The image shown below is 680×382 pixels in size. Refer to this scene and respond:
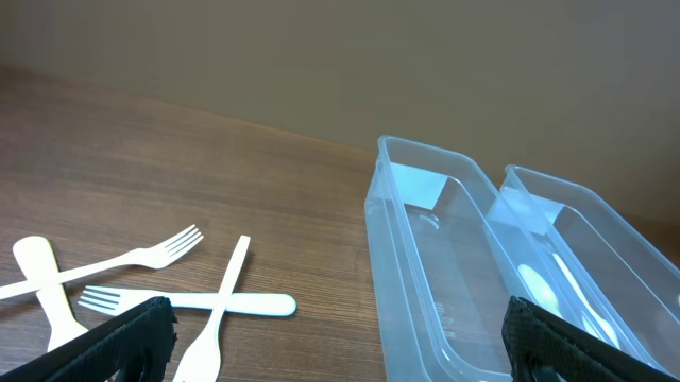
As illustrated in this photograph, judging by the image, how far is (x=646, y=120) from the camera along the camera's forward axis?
60.5 cm

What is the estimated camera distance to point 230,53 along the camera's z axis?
534 mm

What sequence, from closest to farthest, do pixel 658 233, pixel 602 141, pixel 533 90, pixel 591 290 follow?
pixel 591 290
pixel 533 90
pixel 602 141
pixel 658 233

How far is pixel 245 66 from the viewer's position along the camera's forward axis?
54.5 cm

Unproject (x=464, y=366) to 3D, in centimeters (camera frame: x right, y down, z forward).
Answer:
(6.4, 9.0, 17.7)

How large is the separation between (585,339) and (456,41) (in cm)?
54.4

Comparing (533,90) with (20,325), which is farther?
(533,90)

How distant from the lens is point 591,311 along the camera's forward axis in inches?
10.78

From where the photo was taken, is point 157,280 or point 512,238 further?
point 512,238

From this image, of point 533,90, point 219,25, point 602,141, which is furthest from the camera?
point 602,141

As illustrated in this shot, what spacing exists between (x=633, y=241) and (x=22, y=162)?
68.1 centimetres

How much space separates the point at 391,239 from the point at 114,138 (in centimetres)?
38.0

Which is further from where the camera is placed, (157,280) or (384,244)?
(384,244)

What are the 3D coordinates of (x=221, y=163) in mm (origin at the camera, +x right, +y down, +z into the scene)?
(-160, -37, 460)

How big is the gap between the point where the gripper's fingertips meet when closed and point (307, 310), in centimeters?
22.1

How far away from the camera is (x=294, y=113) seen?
59.0 cm

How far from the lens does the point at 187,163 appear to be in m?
0.439

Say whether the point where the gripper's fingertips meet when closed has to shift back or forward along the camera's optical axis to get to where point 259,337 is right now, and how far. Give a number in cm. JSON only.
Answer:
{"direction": "forward", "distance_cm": 17.3}

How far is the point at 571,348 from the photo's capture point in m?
0.068

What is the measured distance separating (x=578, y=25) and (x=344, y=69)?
0.359m

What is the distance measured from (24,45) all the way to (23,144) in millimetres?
252

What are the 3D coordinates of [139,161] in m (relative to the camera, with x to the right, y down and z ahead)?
(-0.245, -0.036, 0.416)

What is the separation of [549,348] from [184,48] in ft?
1.953

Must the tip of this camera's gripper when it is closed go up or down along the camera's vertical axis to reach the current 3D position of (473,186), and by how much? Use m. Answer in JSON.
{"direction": "up", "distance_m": 0.041}

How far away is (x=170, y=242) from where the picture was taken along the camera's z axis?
0.320 metres

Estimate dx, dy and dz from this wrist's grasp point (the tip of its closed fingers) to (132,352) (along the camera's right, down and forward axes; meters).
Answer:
(-0.046, 0.003, -0.019)

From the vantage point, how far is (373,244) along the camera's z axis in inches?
14.95
